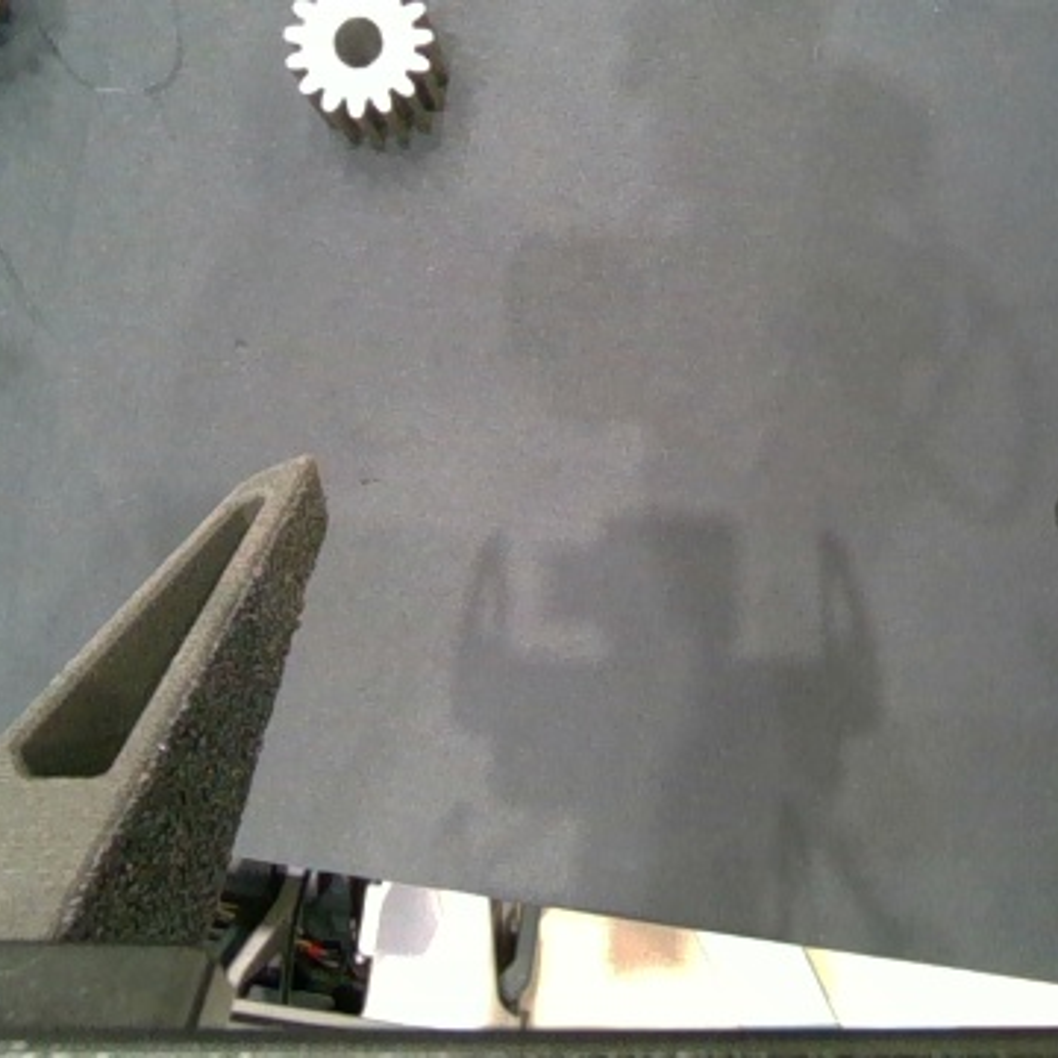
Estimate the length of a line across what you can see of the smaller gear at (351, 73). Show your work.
Physical size ≈ 4.3 cm
Edge pixels: (295, 73), (445, 73)
Size in the image = 445 − 295 = 150 px
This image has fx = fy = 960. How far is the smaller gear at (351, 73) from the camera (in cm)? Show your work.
Distance = focal length × physical size / size in the image = 960 × 4.3 / 150 = 27.5 cm
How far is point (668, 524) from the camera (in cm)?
30.0
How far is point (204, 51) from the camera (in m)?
0.298
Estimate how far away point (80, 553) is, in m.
0.304
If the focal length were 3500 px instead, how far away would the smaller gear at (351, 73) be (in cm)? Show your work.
Distance = focal length × physical size / size in the image = 3500 × 4.3 / 150 = 100.3 cm
